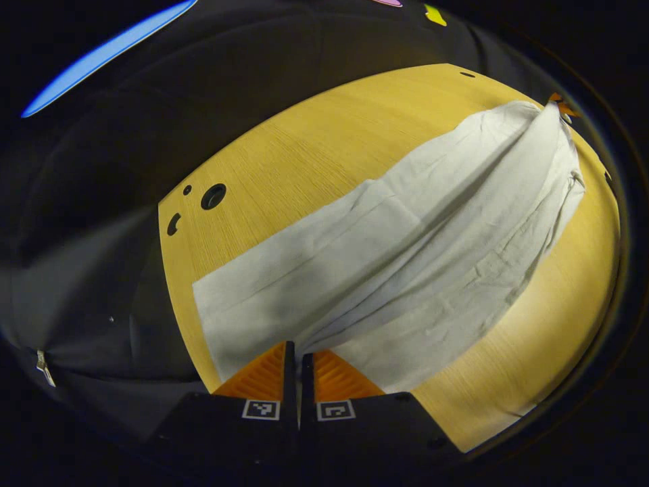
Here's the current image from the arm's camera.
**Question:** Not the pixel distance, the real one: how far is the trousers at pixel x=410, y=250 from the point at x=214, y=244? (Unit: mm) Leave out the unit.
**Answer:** 247

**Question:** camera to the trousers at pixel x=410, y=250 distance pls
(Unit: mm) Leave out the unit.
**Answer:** 186

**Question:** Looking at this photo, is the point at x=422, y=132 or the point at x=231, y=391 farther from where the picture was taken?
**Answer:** point at x=422, y=132

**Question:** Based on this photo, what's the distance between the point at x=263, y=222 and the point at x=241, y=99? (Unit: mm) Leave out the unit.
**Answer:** 275

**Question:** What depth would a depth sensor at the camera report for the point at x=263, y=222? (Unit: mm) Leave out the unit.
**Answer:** 266

